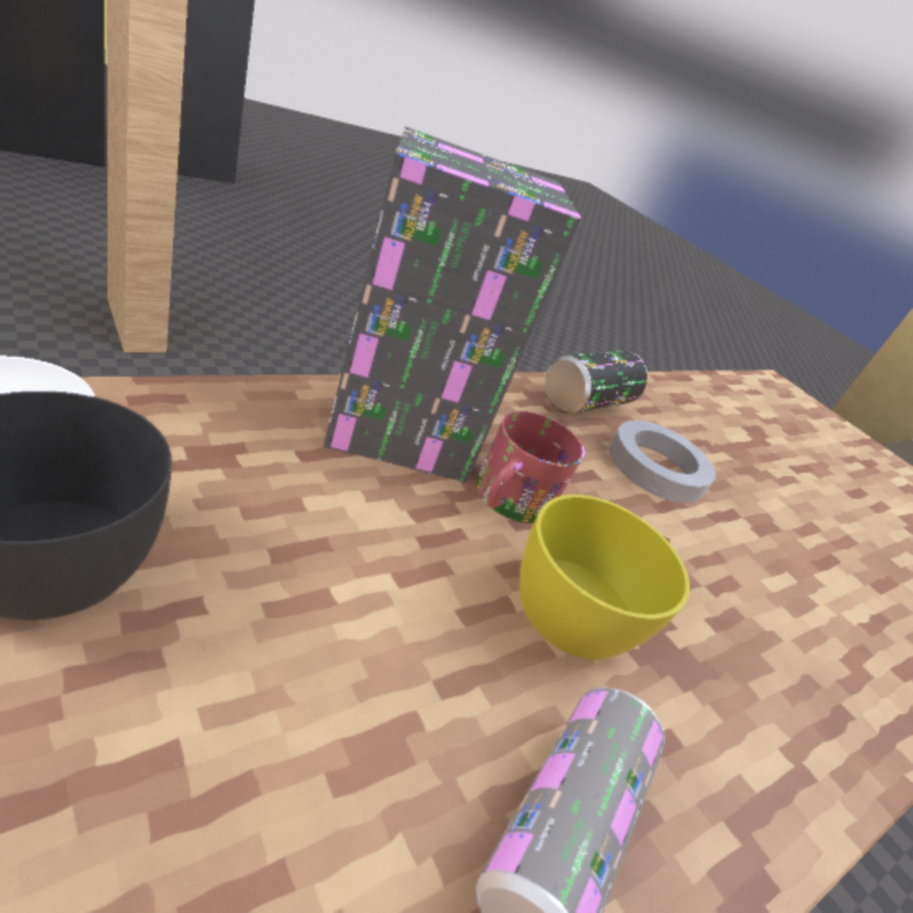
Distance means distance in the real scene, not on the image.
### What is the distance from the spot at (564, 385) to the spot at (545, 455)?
0.158 m.

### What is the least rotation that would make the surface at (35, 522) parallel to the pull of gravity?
90 degrees.

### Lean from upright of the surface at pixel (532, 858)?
59 degrees.

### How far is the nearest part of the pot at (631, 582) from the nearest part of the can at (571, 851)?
0.039 m.

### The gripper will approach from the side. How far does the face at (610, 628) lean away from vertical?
5 degrees.

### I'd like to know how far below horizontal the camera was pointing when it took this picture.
34 degrees.

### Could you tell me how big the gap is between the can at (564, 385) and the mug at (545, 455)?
0.140 m.

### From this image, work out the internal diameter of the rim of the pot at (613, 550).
0.110 m.

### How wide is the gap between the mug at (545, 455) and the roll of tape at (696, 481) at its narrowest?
0.118 m.

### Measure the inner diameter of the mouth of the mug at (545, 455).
0.072 m.

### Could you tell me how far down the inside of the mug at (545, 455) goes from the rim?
0.065 m.

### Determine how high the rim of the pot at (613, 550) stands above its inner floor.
0.059 m.

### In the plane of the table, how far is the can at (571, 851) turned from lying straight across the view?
56 degrees.

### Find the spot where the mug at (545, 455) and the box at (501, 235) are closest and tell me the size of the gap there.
0.008 m.

